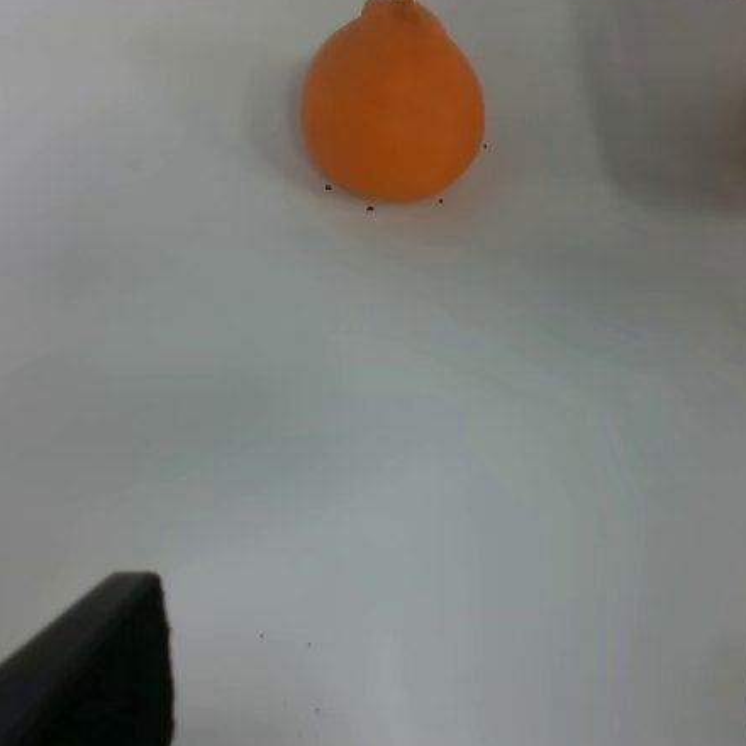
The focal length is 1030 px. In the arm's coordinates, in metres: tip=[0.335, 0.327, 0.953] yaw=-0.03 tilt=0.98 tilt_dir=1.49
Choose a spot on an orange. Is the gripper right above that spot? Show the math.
Orange: at (390, 102)
Spot straight below the gripper: below the image
Offset right in the image ≈ -0.009 m
Offset up in the image ≈ 0.297 m
Image right, in the arm's axes = (cos(yaw), sin(yaw)) = (cos(-0.03), sin(-0.03)) = (1.000, -0.030)
Image up, in the arm's axes = (-sin(yaw), cos(yaw)) = (0.030, 1.000)
Move = offset right × image right + offset up × image up = -0.009 × (1.000, -0.030) + 0.297 × (0.030, 1.000) = (0.000, 0.297) m
Target = tip + move = (0.335, 0.327) + (0.000, 0.297) = (0.335, 0.624) m
Length of the move = √(0.000² + 0.297²) = 0.297 m
Lined up (within 0.02 m)? 0.297 ≥ 0.02, so no
